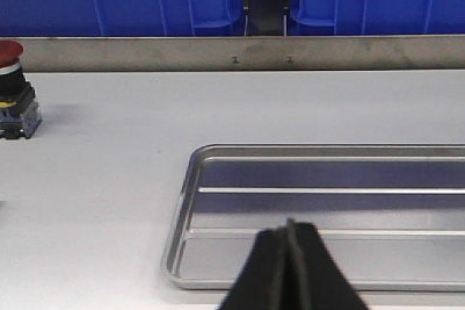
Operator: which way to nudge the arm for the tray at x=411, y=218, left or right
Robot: right
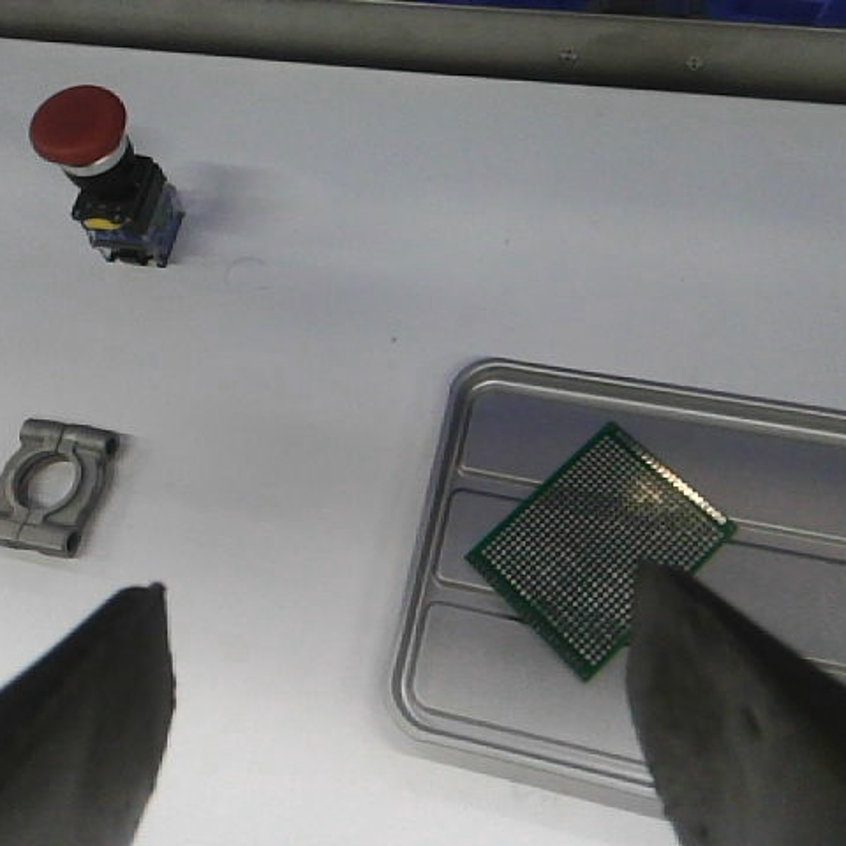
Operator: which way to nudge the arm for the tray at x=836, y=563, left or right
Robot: right
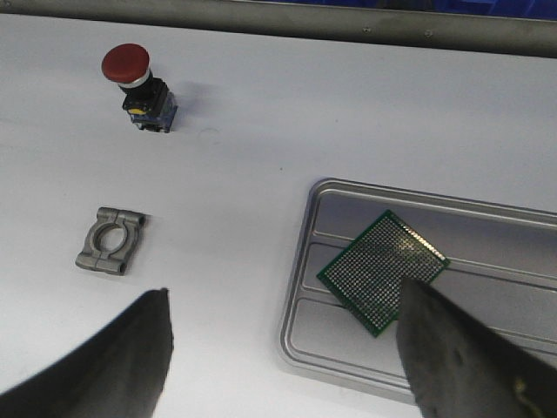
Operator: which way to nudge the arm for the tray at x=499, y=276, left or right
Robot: right
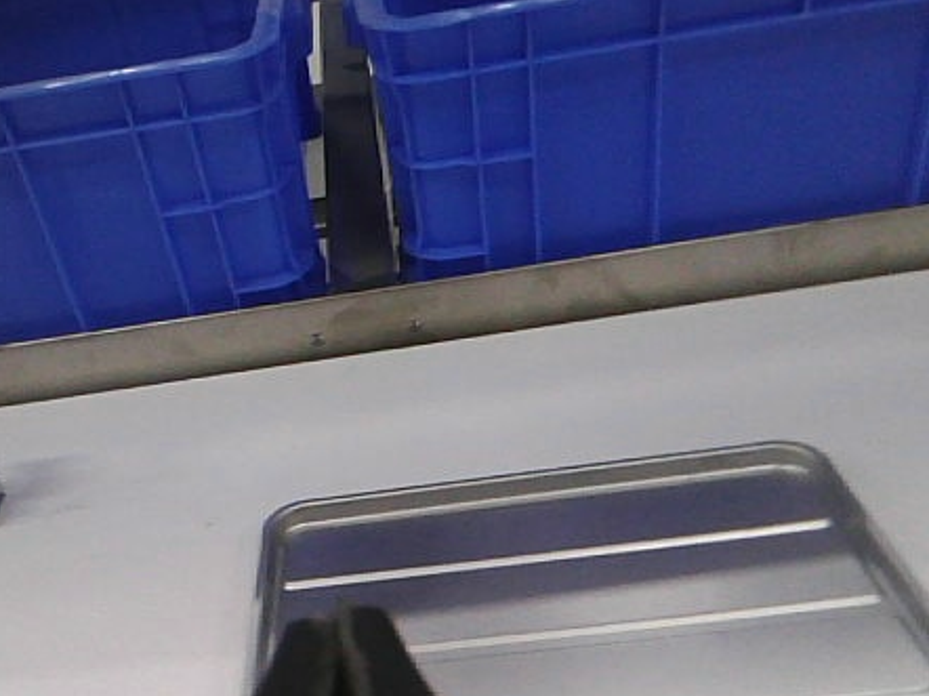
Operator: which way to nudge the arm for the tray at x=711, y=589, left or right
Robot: right
